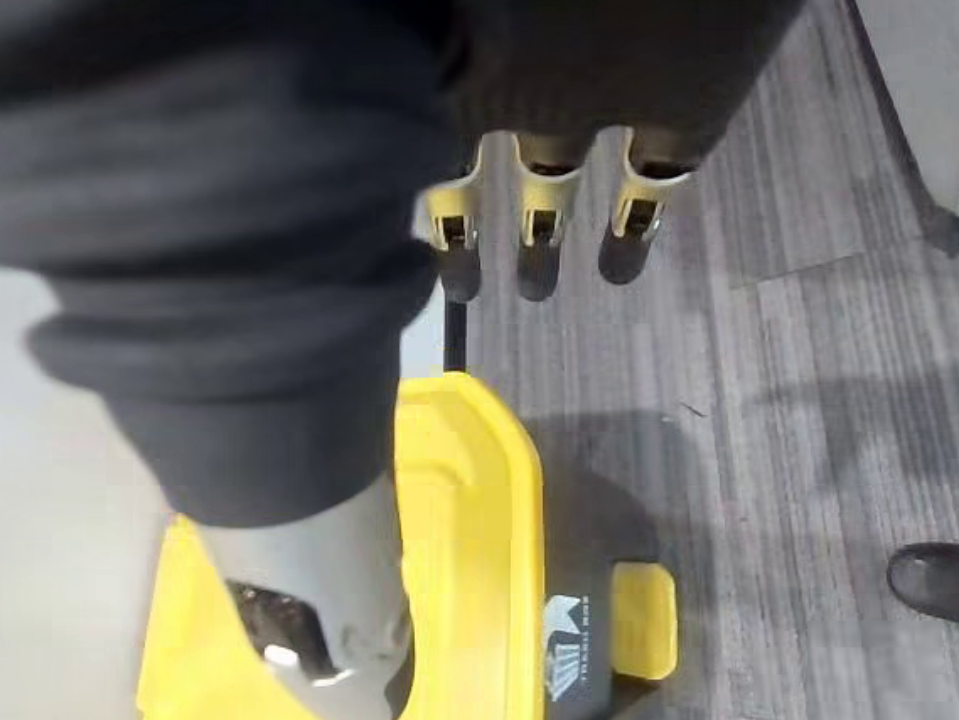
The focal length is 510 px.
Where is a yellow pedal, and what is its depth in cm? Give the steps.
Pixel: (642, 585)
Opposite edges: (644, 564), (644, 678)
Span in pixels = 678 - 564 = 114 px
Real span ≈ 12.2 cm
Distance from the camera = focal length × real span / span in pixels = 510 × 12.2 / 114 = 54.6 cm
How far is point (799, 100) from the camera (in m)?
0.656
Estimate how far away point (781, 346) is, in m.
0.604
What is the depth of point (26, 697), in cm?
34.5
